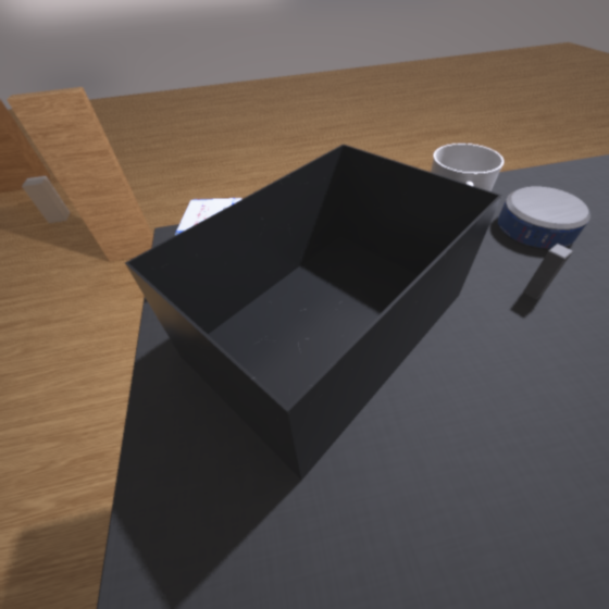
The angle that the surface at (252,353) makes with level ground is 0 deg.
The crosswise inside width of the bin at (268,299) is 153 mm.
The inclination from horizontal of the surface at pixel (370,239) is 90 deg.
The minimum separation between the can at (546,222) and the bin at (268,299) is 118 mm.
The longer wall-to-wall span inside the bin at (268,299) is 230 mm.
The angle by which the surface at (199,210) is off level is 0 deg.
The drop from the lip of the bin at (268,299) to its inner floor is 111 mm.
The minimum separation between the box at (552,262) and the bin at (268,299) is 63 mm.
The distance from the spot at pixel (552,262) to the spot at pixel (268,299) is 268 mm.
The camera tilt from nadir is 42 deg.
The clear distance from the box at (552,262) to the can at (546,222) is 63 mm.
